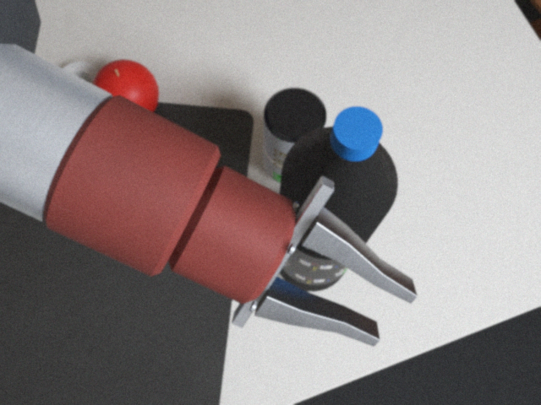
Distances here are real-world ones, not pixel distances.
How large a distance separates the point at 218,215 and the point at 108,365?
423 mm

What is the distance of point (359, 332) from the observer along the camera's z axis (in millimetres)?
238

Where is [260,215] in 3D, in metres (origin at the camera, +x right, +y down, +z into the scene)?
(-0.004, 0.005, 0.206)

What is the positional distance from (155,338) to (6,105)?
16.72 inches

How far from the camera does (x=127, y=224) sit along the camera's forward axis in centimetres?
19.1

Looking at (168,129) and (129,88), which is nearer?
(168,129)

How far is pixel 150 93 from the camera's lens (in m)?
0.610

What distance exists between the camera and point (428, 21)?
719mm

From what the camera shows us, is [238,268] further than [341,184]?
No

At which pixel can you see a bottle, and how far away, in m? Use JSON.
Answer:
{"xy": [353, 187], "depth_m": 0.338}

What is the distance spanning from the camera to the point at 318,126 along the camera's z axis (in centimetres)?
52.1

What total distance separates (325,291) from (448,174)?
0.217 metres

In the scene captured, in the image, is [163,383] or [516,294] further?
[516,294]

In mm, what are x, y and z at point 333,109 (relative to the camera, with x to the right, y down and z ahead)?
(83, -122, 668)

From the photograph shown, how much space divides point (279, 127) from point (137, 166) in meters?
0.341

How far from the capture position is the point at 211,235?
200mm

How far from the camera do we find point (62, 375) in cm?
54.9

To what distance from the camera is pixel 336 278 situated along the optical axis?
0.539 meters
